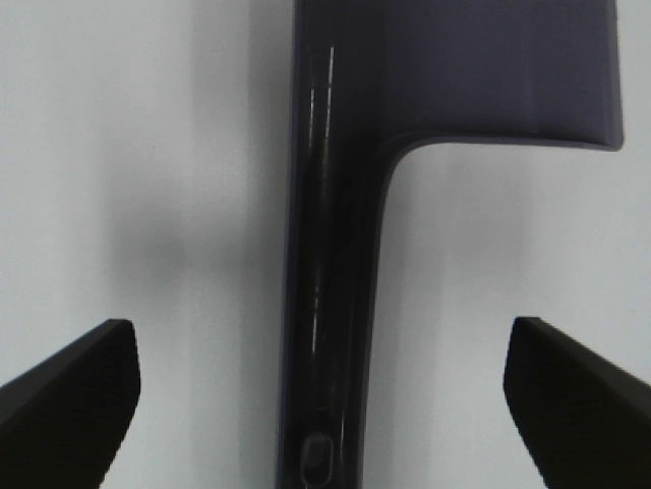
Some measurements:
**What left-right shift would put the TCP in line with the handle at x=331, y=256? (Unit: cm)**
right by 0.4

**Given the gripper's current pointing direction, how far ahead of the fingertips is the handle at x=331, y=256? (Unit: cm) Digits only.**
6.5

